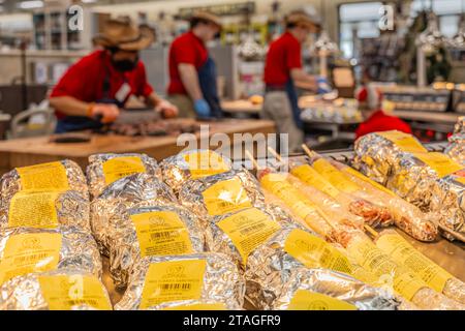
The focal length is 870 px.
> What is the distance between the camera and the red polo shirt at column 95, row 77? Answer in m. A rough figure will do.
4.9
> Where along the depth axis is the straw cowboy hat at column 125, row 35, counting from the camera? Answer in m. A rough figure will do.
4.9
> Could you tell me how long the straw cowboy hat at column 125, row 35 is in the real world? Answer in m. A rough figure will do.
0.3
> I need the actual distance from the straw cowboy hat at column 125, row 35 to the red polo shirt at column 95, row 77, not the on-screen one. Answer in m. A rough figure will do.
0.3
